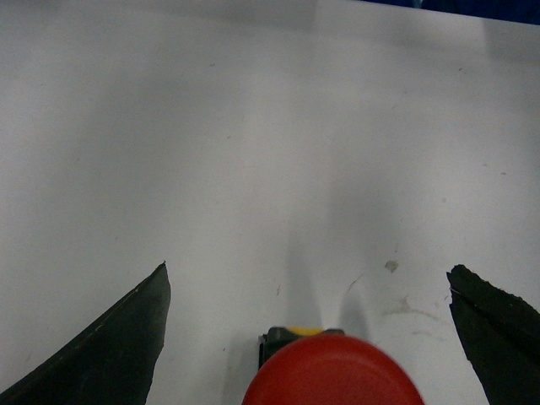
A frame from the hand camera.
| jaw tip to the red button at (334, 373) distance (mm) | 35 |
